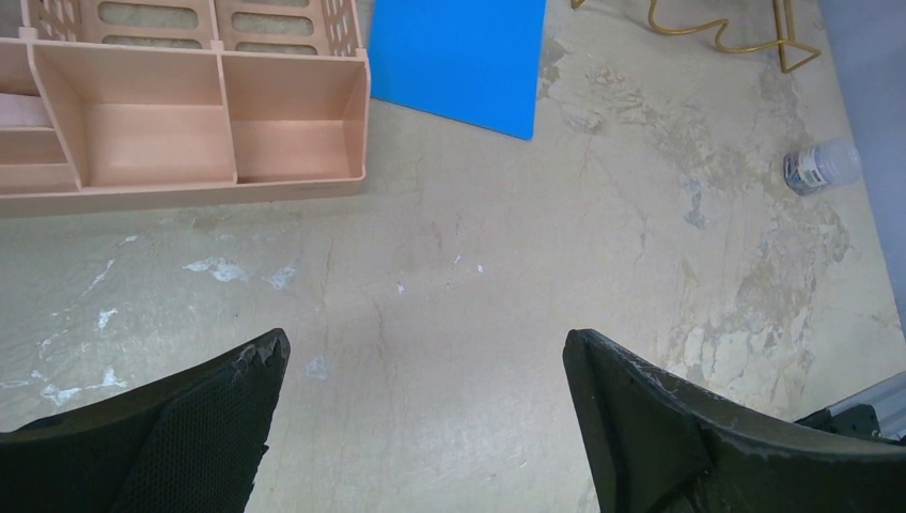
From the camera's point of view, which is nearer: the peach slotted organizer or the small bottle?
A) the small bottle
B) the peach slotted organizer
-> B
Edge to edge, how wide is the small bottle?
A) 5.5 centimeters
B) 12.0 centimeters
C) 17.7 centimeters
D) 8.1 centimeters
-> A
